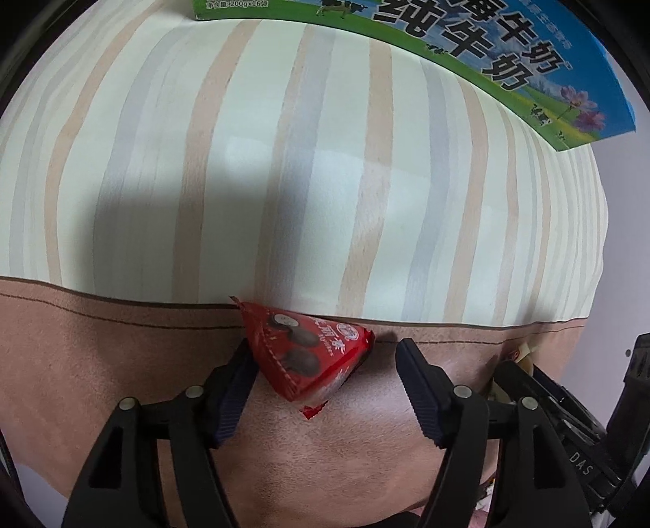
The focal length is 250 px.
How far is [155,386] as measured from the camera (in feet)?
0.338

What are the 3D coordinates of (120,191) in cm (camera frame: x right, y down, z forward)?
(-10.2, -4.2, 8.8)

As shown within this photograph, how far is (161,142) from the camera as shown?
0.296 ft

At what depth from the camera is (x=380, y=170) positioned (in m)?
0.118

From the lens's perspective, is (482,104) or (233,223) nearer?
(233,223)

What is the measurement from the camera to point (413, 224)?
126 millimetres

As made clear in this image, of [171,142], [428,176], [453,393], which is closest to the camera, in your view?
[453,393]

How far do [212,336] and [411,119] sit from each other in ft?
0.527

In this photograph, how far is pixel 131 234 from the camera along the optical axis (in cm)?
9.2

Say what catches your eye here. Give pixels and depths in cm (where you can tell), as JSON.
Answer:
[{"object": "red triangular snack packet", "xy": [303, 358]}, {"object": "striped cream cloth", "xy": [284, 163], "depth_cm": 10.7}]

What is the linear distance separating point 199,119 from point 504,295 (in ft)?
0.724

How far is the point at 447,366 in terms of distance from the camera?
138mm

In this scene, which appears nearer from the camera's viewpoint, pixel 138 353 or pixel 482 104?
pixel 138 353

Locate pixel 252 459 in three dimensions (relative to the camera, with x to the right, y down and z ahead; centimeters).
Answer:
(-4.3, 11.1, 11.6)

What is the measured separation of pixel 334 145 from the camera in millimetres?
111

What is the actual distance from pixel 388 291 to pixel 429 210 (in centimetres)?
5.0

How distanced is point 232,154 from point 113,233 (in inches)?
2.84

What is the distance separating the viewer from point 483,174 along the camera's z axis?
13.2cm
